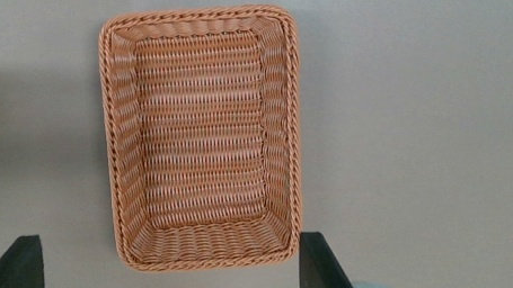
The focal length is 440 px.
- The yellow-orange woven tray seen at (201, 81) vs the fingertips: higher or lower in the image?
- Higher.
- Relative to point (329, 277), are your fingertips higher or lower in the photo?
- Higher.
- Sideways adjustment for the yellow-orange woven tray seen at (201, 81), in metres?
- 0.016 metres to the right.
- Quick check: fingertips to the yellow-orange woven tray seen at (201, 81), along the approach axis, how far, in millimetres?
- About 439 millimetres.
